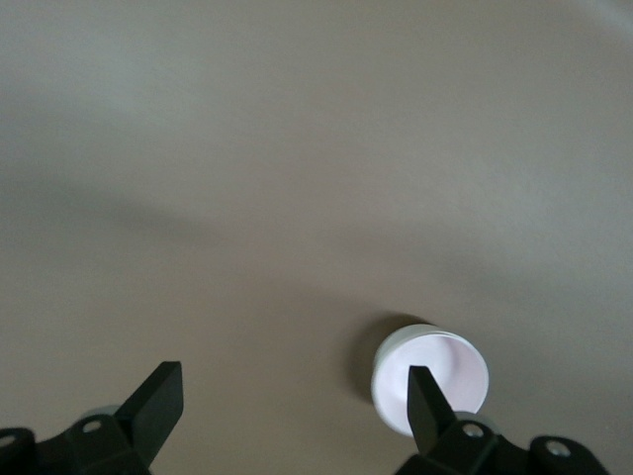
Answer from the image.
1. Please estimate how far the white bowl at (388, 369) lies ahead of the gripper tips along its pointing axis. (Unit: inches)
Around 9 in to go.
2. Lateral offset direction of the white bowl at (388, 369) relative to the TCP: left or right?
Looks like right.
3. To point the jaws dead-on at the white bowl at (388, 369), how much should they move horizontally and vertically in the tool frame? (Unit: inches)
Go 3 in right and 4 in down.
